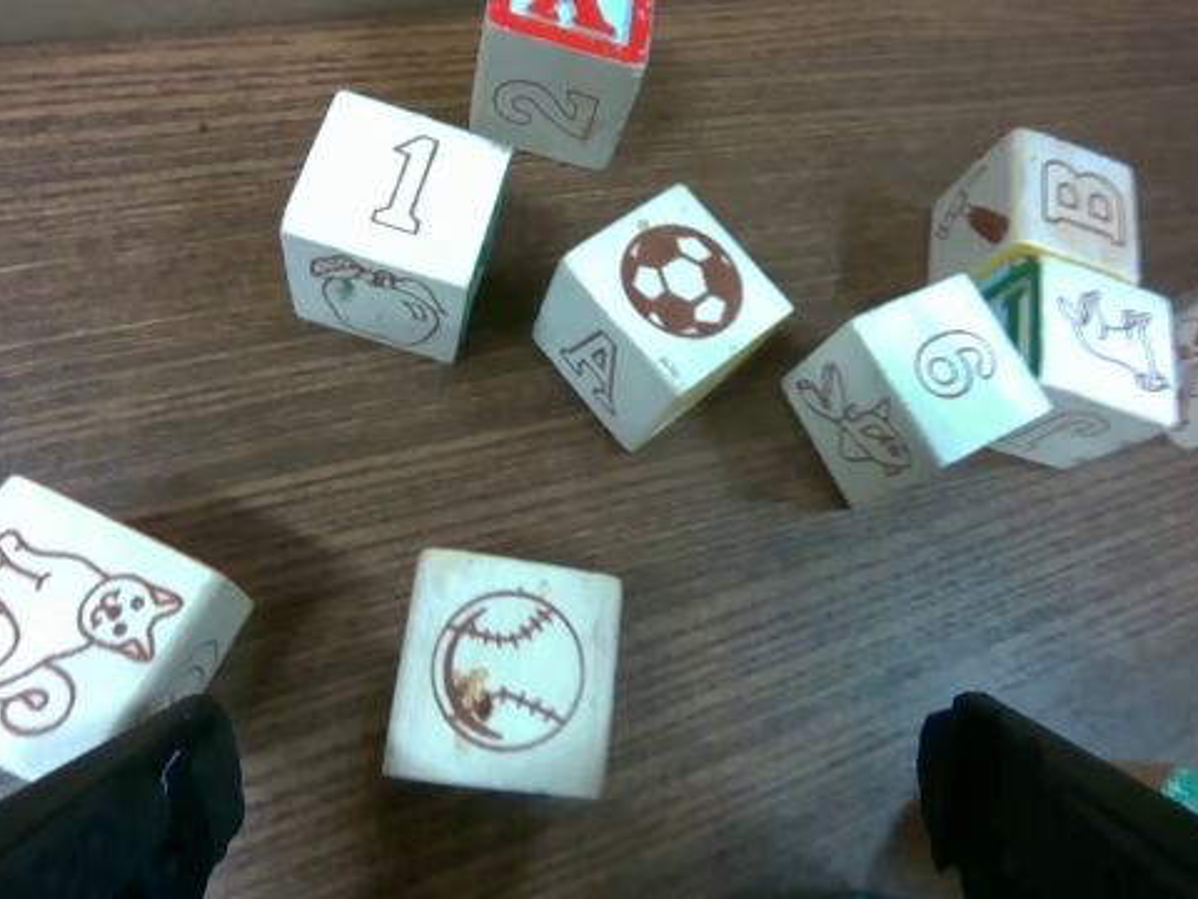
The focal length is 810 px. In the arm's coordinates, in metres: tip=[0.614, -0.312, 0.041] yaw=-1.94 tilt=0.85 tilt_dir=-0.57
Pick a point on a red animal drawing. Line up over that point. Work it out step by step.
Red animal drawing: pixel (38, 610)
Where the gripper would land: (561, 741)
Error right in the image ≈ -0.065 m
Error up in the image ≈ 0.013 m
Image right, in the arm's axes = (cos(yaw), sin(yaw)) = (cos(-1.94), sin(-1.94)) = (-0.361, -0.933)
Image up, in the arm's axes = (-sin(yaw), cos(yaw)) = (0.933, -0.361)
Move = error right × image right + error up × image up = -0.065 × (-0.361, -0.933) + 0.013 × (0.933, -0.361) = (0.036, 0.056) m
Goal = tip + move = (0.614, -0.312) + (0.036, 0.056) = (0.650, -0.256) m
Length of the move = √(0.036² + 0.056²) = 0.067 m
Lined up already (within 0.02 m)? 0.067 ≥ 0.02, so no
